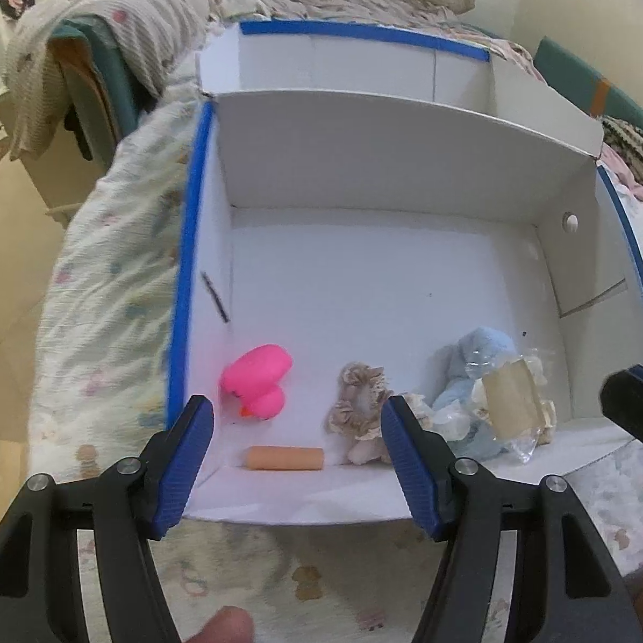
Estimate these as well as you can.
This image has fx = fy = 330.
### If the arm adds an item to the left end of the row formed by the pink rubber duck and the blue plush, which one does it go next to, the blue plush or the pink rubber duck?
The pink rubber duck.

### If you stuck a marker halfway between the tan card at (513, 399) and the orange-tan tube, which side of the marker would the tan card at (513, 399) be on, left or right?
Right.

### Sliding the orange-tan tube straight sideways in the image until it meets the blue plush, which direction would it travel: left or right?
Right.

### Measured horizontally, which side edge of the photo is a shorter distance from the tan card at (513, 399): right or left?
Right.

